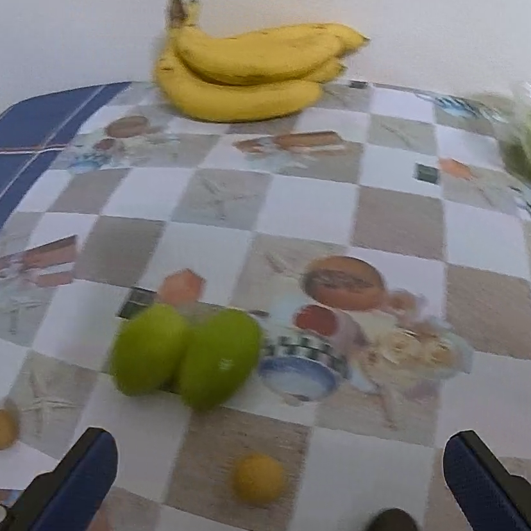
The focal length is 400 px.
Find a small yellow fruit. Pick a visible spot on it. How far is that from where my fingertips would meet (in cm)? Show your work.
Where the fingertips would meet: pixel (276, 418), depth: about 13.1 cm
Small yellow fruit: pixel (259, 478), depth: about 17.1 cm
Ahead = object depth - fingertip depth = 17.1 - 13.1 = 4.0 cm
Right of the fingertips: about -0.8 cm
Down from the fingertips: about 4.0 cm
Distance = sqrt(ahead^2 + right^2 + down^2) = sqrt(4.0^2 + (-0.8)^2 + 4.0^2) = 5.7 cm
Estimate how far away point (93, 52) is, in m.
0.411
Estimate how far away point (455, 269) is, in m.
0.245
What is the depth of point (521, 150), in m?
0.314
